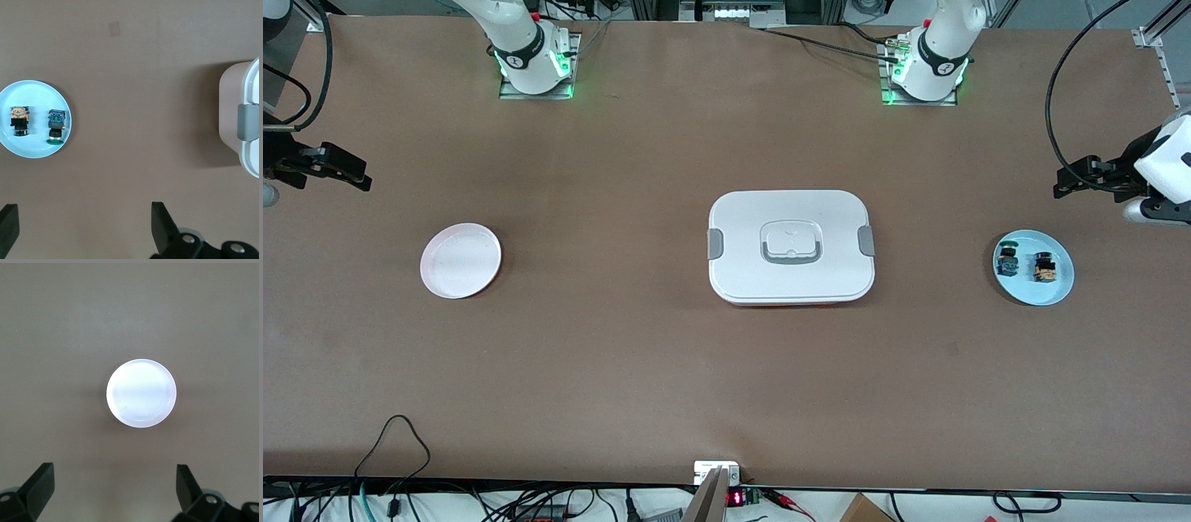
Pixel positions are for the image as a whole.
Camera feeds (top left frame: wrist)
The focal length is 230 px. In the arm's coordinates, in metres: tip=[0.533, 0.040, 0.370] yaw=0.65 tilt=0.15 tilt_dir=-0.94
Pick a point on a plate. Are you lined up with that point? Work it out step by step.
Plate: at (35, 145)
Spot straight below the gripper: (96, 110)
Error right in the image ≈ -0.150 m
Error up in the image ≈ -0.083 m
Image right, in the arm's axes = (cos(yaw), sin(yaw)) = (cos(0.65), sin(0.65)) = (0.796, 0.605)
Image up, in the arm's axes = (-sin(yaw), cos(yaw)) = (-0.605, 0.796)
Move = error right × image right + error up × image up = -0.150 × (0.796, 0.605) + (-0.083) × (-0.605, 0.796) = (-0.069, -0.157) m
Goal = tip + move = (0.533, 0.040) + (-0.069, -0.157) = (0.464, -0.117) m
Distance to move = √((-0.069)² + (-0.157)²) = 0.171 m
Lined up (within 0.02 m)? 0.171 ≥ 0.02, so no
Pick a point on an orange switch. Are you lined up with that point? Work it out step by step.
Orange switch: at (19, 120)
Spot straight below the gripper: (96, 110)
Error right in the image ≈ -0.173 m
Error up in the image ≈ -0.013 m
Image right, in the arm's axes = (cos(yaw), sin(yaw)) = (cos(0.65), sin(0.65)) = (0.796, 0.605)
Image up, in the arm's axes = (-sin(yaw), cos(yaw)) = (-0.605, 0.796)
Move = error right × image right + error up × image up = -0.173 × (0.796, 0.605) + (-0.013) × (-0.605, 0.796) = (-0.130, -0.115) m
Goal = tip + move = (0.533, 0.040) + (-0.130, -0.115) = (0.403, -0.075) m
Distance to move = √((-0.130)² + (-0.115)²) = 0.174 m
Lined up (within 0.02 m)? 0.174 ≥ 0.02, so no
